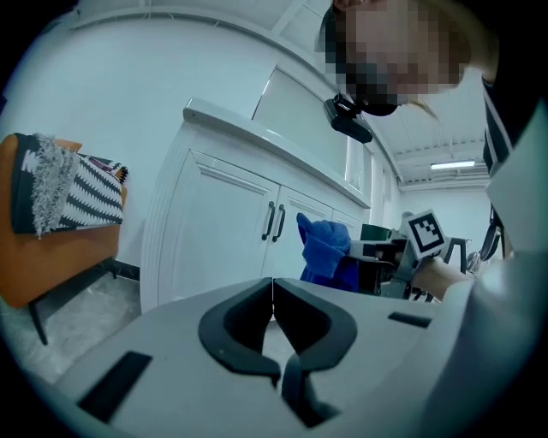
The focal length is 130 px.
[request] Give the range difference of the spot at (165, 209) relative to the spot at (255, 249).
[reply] -122 mm
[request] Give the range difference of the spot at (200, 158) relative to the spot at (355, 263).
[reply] 106 mm
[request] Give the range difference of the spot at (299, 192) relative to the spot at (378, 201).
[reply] -1730 mm
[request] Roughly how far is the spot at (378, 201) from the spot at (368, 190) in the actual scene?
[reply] 350 mm
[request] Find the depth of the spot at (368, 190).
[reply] 2170 mm
